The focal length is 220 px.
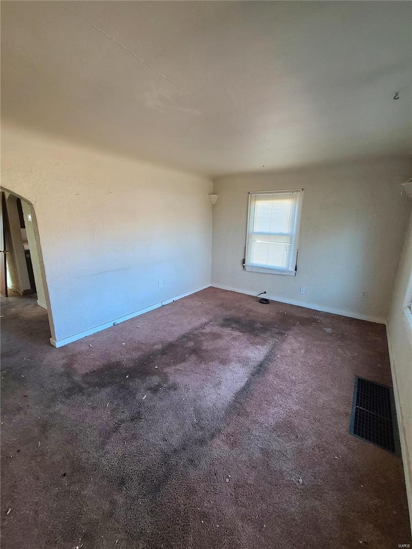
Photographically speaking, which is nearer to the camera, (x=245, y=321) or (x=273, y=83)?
(x=273, y=83)

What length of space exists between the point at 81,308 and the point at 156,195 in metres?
1.99

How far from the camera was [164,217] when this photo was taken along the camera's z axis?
12.3ft

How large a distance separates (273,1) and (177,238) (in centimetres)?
334

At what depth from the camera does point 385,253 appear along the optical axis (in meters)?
3.19

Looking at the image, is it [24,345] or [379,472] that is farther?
[24,345]

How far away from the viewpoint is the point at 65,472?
1.36 meters

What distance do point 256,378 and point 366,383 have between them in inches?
40.8

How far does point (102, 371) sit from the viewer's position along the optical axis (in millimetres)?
2277

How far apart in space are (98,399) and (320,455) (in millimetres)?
1740

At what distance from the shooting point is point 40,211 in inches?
93.5

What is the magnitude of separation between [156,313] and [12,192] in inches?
92.2

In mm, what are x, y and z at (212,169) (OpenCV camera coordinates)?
(101, -1728, 3701)

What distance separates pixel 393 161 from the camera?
9.70ft

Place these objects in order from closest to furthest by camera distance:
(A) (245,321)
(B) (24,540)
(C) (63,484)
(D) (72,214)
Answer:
1. (B) (24,540)
2. (C) (63,484)
3. (D) (72,214)
4. (A) (245,321)

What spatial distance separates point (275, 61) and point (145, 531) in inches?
96.0

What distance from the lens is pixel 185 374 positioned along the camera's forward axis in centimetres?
225

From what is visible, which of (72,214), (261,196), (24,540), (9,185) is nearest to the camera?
(24,540)

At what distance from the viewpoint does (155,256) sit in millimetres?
3738

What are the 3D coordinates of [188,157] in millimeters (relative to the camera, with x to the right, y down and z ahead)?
(-230, -1524, 2924)

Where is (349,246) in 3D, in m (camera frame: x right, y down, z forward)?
(2.20, -0.42, 3.44)

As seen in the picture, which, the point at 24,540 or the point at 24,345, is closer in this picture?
the point at 24,540

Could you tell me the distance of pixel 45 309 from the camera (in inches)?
147
